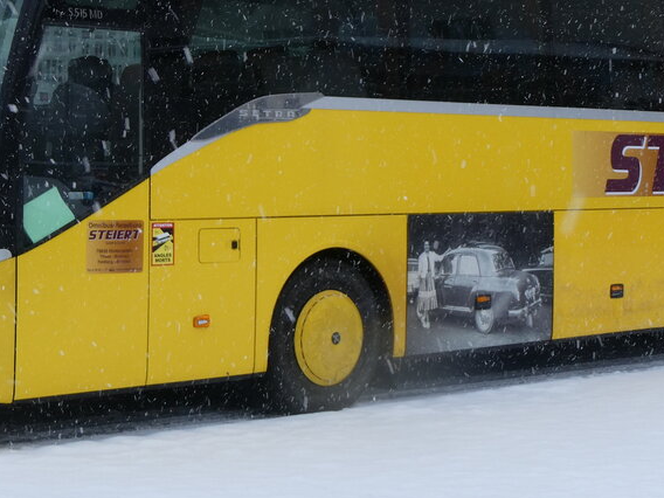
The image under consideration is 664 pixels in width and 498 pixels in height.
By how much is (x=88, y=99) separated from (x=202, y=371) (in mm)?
1783

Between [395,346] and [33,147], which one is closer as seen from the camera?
[33,147]

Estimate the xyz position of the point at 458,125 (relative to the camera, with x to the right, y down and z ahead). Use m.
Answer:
(0.88, -0.86, 11.74)

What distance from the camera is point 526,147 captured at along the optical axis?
12.3 meters

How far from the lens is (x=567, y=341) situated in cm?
1620

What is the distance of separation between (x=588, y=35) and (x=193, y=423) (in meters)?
4.61

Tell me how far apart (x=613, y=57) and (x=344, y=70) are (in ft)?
10.2

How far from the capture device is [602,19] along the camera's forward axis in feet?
42.9

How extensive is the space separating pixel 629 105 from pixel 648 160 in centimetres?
52

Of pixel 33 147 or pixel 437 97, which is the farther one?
pixel 437 97

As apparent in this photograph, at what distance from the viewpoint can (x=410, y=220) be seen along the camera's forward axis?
11455 millimetres

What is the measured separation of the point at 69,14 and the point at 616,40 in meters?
5.31

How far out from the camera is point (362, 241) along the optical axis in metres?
11.1

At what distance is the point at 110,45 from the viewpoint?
965cm

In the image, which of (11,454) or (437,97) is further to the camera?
(437,97)

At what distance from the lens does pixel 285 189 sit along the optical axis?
10.5m

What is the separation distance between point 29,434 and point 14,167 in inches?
70.8

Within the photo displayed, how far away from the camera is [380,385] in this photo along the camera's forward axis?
12.8 metres

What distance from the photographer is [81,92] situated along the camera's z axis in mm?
9536

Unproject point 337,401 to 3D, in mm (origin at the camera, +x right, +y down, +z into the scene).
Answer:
(35, 988, 11011)

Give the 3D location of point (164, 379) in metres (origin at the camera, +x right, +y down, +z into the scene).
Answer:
(-0.98, 0.76, 9.91)
